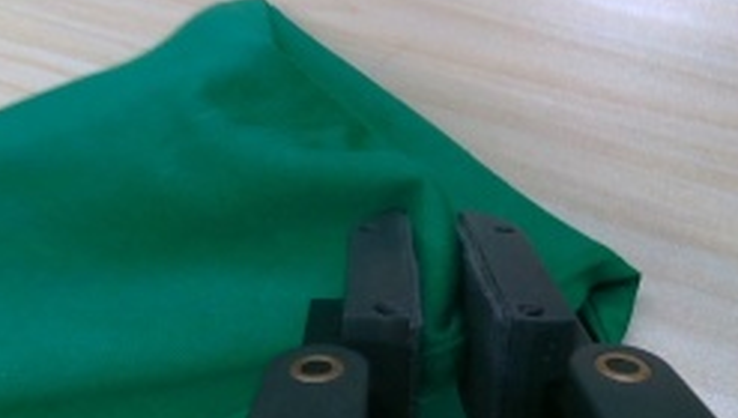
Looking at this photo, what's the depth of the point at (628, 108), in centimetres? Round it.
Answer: 18 centimetres.
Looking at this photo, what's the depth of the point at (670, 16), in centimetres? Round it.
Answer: 19 centimetres.
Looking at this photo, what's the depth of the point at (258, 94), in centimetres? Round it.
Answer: 18 centimetres.
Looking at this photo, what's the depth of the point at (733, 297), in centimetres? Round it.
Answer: 15 centimetres.
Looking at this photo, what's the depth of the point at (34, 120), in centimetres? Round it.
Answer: 19 centimetres.
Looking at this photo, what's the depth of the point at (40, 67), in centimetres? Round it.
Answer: 24 centimetres.
